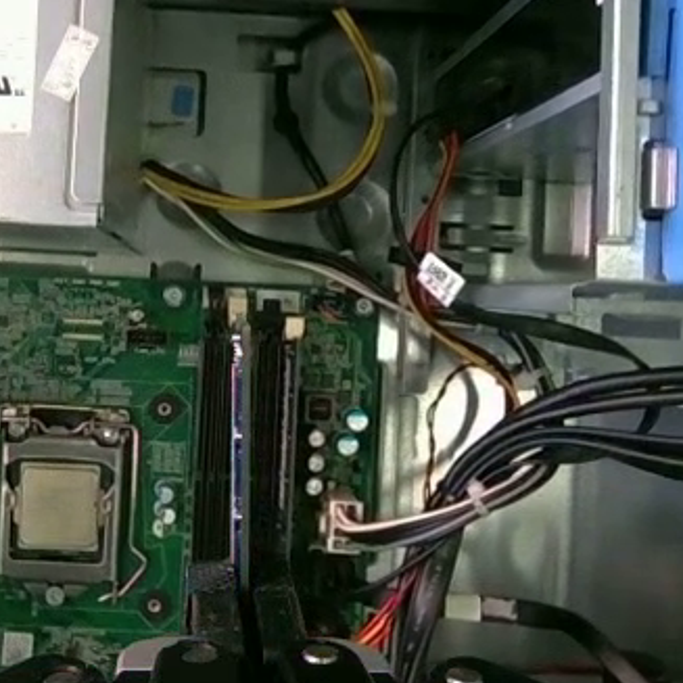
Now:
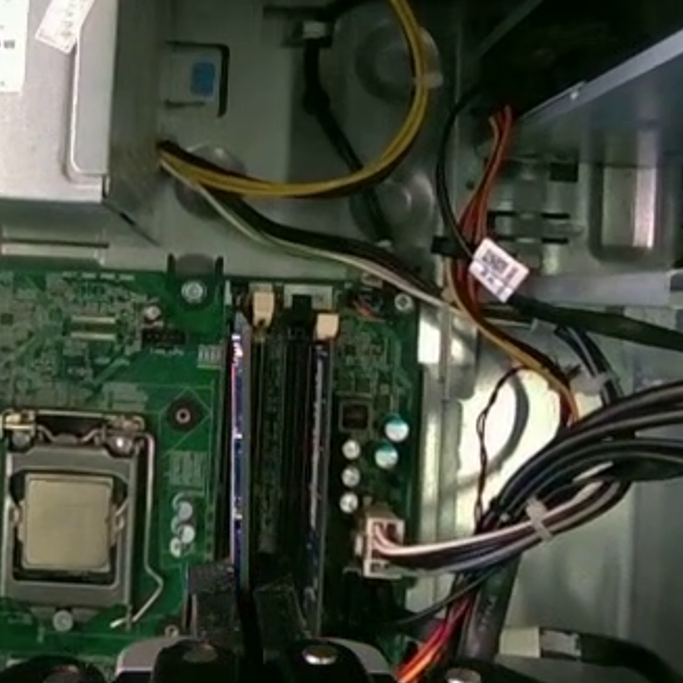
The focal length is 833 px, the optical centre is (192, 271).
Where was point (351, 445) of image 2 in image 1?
[317, 435]
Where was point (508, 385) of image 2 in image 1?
[458, 380]
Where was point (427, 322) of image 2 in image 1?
[385, 324]
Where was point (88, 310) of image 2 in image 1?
[78, 313]
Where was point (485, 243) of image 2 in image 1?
[429, 256]
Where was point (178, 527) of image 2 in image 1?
[160, 510]
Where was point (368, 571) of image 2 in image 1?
[331, 547]
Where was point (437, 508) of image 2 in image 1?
[395, 492]
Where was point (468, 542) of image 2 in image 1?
[418, 518]
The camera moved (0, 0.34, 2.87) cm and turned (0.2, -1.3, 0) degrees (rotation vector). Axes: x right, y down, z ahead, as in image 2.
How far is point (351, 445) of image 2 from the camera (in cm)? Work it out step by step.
In image 1: (317, 435)
Lens distortion: small
With the camera's turn undone = (317, 435) rotated by (-0.2, 1.3, 0) degrees = (336, 439)
Shift in x = 336 - 351 = -15 px
Pixels from centre = 336 - 192 = 144 px
Depth = (focal length × move right - pixels from centre × move ahead) / shift = (833 × 0 - 144 × 2.87) / (-15) = (0 - 413.28) / (-15) = -413.28 / (-15) = 27.6 cm
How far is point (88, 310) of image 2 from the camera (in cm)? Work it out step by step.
In image 1: (78, 313)
Lens distortion: small
With the camera's turn undone = (78, 313) rotated by (-0.2, 1.3, 0) degrees = (97, 316)
Shift in x = 97 - 88 = 9 px, too small to triangulate
Estimated depth ≈ 28.9 cm
